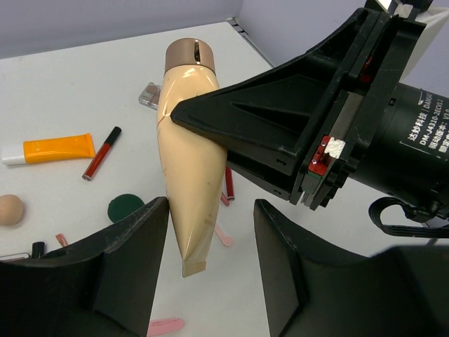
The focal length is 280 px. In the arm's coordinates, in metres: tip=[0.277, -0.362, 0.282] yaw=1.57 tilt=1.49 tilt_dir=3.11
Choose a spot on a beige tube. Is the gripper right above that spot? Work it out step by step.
Beige tube: pixel (190, 161)
Going straight down, the gripper lands at: (211, 203)
Gap right in the image: about -0.015 m
Gap up in the image: about 0.017 m
Image right, in the arm's axes = (cos(yaw), sin(yaw)) = (cos(1.57), sin(1.57)) = (0.001, 1.000)
Image up, in the arm's axes = (-sin(yaw), cos(yaw)) = (-1.000, 0.001)
Move = gap right * image right + gap up * image up = -0.015 * (0.001, 1.000) + 0.017 * (-1.000, 0.001) = (-0.017, -0.015) m
Goal = tip + move = (0.277, -0.362) + (-0.017, -0.015) = (0.260, -0.377) m
Distance to move = sqrt((-0.017)^2 + (-0.015)^2) = 0.023 m
Lined up (within 0.02 m)? 0.023 >= 0.02, so no
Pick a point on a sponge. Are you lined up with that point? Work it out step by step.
Sponge: pixel (10, 209)
Going straight down, the gripper lands at: (211, 203)
Gap right in the image: about -0.192 m
Gap up in the image: about 0.078 m, ignoring height (the point only appears below the landing spot because of the viewpoint)
Image right, in the arm's axes = (cos(yaw), sin(yaw)) = (cos(1.57), sin(1.57)) = (0.001, 1.000)
Image up, in the arm's axes = (-sin(yaw), cos(yaw)) = (-1.000, 0.001)
Move = gap right * image right + gap up * image up = -0.192 * (0.001, 1.000) + 0.078 * (-1.000, 0.001) = (-0.078, -0.192) m
Goal = tip + move = (0.277, -0.362) + (-0.078, -0.192) = (0.199, -0.554) m
Distance to move = sqrt((-0.078)^2 + (-0.192)^2) = 0.207 m
Lined up (within 0.02 m)? 0.207 >= 0.02, so no
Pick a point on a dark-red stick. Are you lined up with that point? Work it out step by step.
Dark-red stick: pixel (102, 154)
Going straight down, the gripper lands at: (211, 203)
Gap right in the image: about -0.114 m
Gap up in the image: about 0.192 m
Image right, in the arm's axes = (cos(yaw), sin(yaw)) = (cos(1.57), sin(1.57)) = (0.001, 1.000)
Image up, in the arm's axes = (-sin(yaw), cos(yaw)) = (-1.000, 0.001)
Move = gap right * image right + gap up * image up = -0.114 * (0.001, 1.000) + 0.192 * (-1.000, 0.001) = (-0.192, -0.114) m
Goal = tip + move = (0.277, -0.362) + (-0.192, -0.114) = (0.085, -0.476) m
Distance to move = sqrt((-0.192)^2 + (-0.114)^2) = 0.223 m
Lined up (within 0.02 m)? 0.223 >= 0.02, so no
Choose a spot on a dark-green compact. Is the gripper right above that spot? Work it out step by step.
Dark-green compact: pixel (125, 208)
Going straight down, the gripper lands at: (211, 203)
Gap right in the image: about -0.064 m
Gap up in the image: about 0.110 m
Image right, in the arm's axes = (cos(yaw), sin(yaw)) = (cos(1.57), sin(1.57)) = (0.001, 1.000)
Image up, in the arm's axes = (-sin(yaw), cos(yaw)) = (-1.000, 0.001)
Move = gap right * image right + gap up * image up = -0.064 * (0.001, 1.000) + 0.110 * (-1.000, 0.001) = (-0.110, -0.064) m
Goal = tip + move = (0.277, -0.362) + (-0.110, -0.064) = (0.167, -0.426) m
Distance to move = sqrt((-0.110)^2 + (-0.064)^2) = 0.127 m
Lined up (within 0.02 m)? 0.127 >= 0.02, so no
